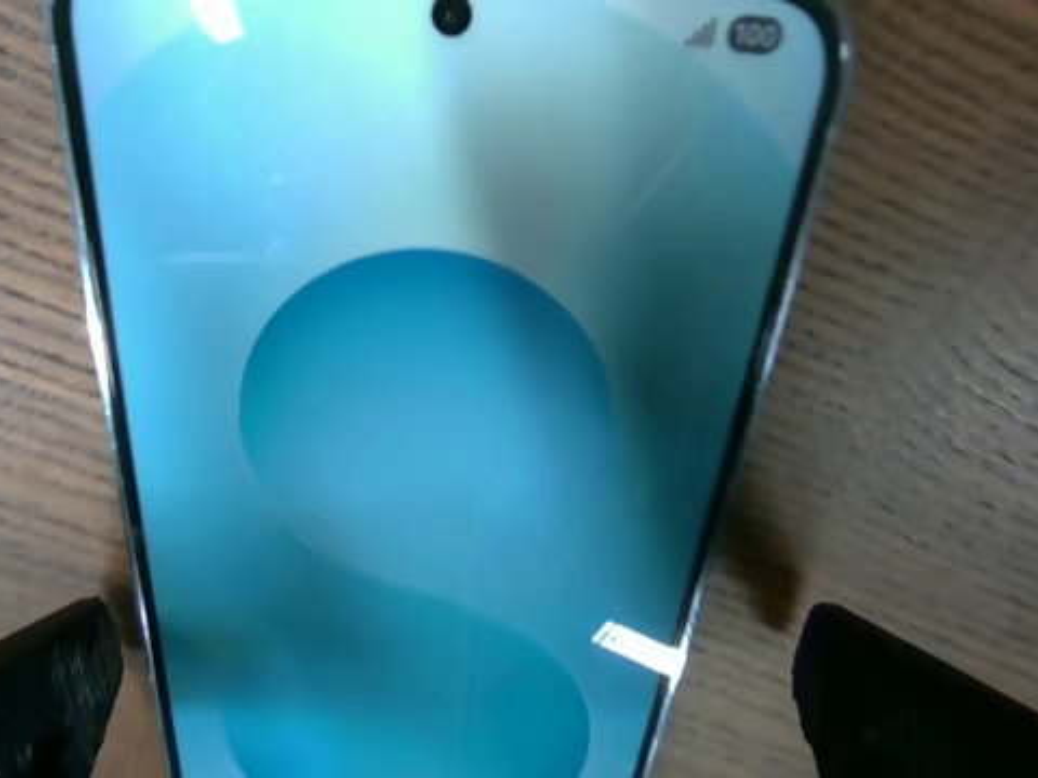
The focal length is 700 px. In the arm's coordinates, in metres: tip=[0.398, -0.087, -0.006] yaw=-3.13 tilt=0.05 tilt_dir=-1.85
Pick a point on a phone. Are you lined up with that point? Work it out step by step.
Phone: at (440, 208)
Going straight down, the gripper lands at: (460, 638)
Gap right in the image: about -0.002 m
Gap up in the image: about 0.057 m
Image right, in the arm's axes = (cos(yaw), sin(yaw)) = (cos(-3.13), sin(-3.13)) = (-1.000, -0.012)
Image up, in the arm's axes = (-sin(yaw), cos(yaw)) = (0.012, -1.000)
Move = gap right * image right + gap up * image up = -0.002 * (-1.000, -0.012) + 0.057 * (0.012, -1.000) = (0.003, -0.057) m
Target = tip + move = (0.398, -0.087) + (0.003, -0.057) = (0.401, -0.144) m
Distance to move = sqrt(0.003^2 + (-0.057)^2) = 0.057 m
Lined up (within 0.02 m)? 0.057 >= 0.02, so no
